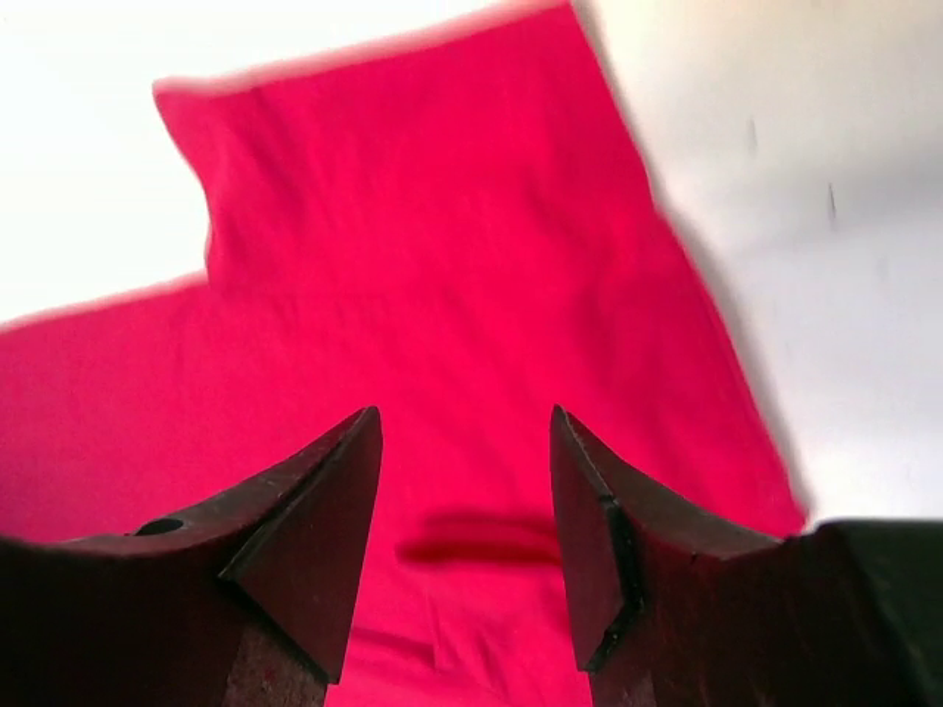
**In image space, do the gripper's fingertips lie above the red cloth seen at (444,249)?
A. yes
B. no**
B

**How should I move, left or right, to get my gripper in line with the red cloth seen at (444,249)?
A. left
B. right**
A

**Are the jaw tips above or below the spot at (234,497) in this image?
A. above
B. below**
A

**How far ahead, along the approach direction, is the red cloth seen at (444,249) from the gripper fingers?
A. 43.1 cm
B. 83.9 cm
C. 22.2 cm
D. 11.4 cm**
D

